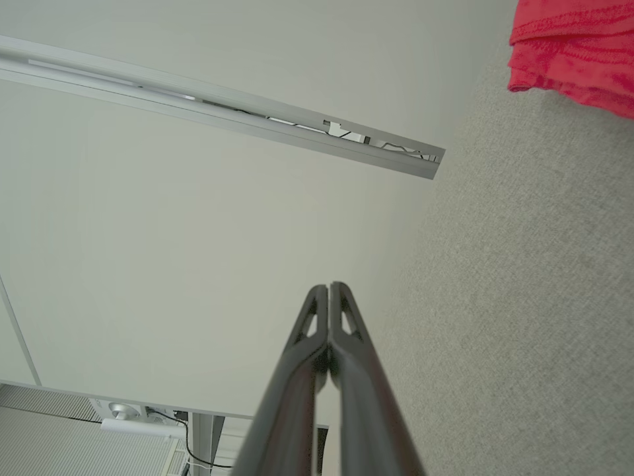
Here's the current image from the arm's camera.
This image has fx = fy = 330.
Query: Along the optical axis, what's the offset from the garment at x=624, y=59 to pixel x=127, y=248 (centimeters)?
Result: approx. 70.3 cm
Query: With pixel x=510, y=287 as zero, what's the depth of pixel x=191, y=274 (centimeters)?
Result: approx. 64.7 cm
Query: which of pixel x=368, y=127 and pixel x=546, y=311 does the camera see from farther away
Result: pixel x=368, y=127
Query: How far are pixel x=191, y=274 and the garment at x=624, y=59 from each other (centimeters)?
Result: approx. 87.7 cm
Query: From the camera, how far is pixel x=236, y=377 (centimeters)?
Result: approx. 104.8 cm
Query: Estimate the distance between the camera and pixel x=145, y=237. (Unit: centimeters)
Result: approx. 81.0 cm
Query: How far would I have to move to get from pixel x=236, y=377 to pixel x=546, y=311 in a straight line (centimeters)?
Result: approx. 104.5 cm
